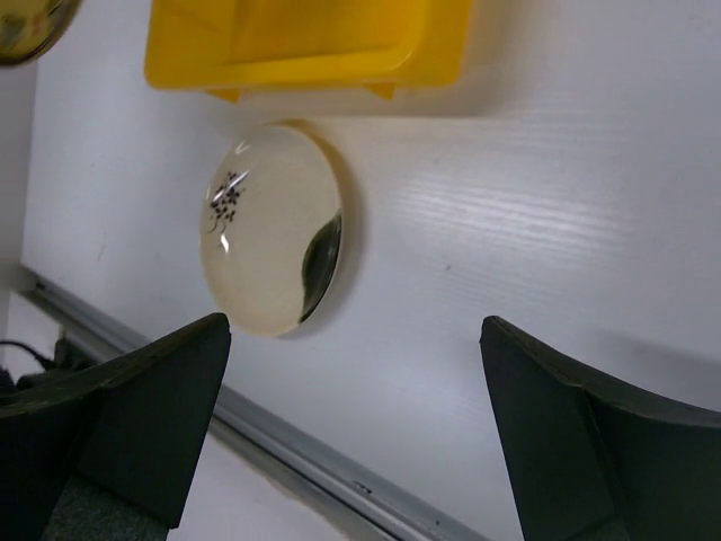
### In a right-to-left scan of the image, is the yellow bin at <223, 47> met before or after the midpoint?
after

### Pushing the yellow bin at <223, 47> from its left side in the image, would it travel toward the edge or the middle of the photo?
the middle

